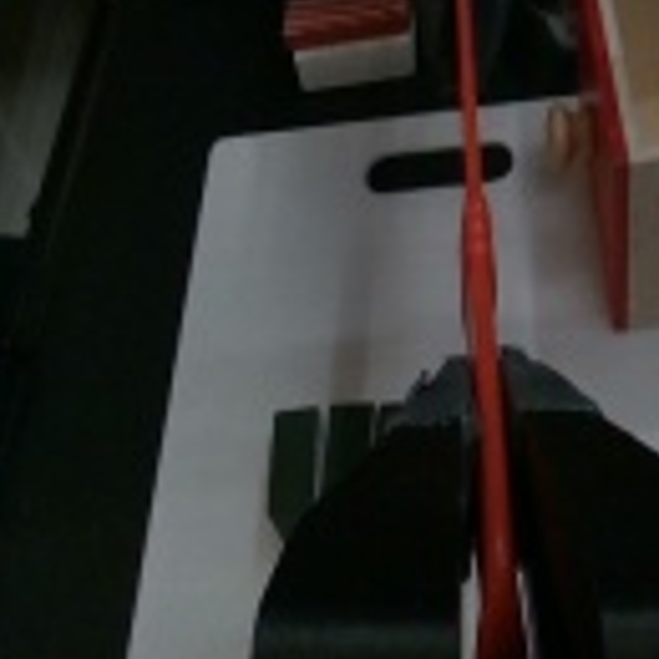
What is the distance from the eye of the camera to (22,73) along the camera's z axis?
47.94 inches

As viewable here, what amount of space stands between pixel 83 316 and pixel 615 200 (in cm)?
27.6

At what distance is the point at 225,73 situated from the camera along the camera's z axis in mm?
491

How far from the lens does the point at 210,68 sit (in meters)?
0.497

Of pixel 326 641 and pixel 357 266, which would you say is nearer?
pixel 326 641

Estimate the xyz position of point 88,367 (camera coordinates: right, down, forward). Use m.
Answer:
(-0.120, 0.014, 0.416)

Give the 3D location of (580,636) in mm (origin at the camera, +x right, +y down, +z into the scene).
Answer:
(25, 23, 78)

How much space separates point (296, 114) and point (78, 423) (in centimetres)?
17.4

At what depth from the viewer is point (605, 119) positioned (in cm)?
30.1

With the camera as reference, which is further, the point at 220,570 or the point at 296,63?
the point at 296,63

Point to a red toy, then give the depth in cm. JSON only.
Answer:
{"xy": [352, 17], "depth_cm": 43.3}

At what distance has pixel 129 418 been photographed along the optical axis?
39.7 centimetres

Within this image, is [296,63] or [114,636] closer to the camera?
[114,636]

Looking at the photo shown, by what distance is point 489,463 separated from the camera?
0.111 metres

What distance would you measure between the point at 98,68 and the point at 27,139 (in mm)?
791

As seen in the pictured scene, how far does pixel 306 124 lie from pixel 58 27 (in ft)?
3.115

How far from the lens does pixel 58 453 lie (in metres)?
0.398

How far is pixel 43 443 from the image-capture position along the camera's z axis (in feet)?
1.321
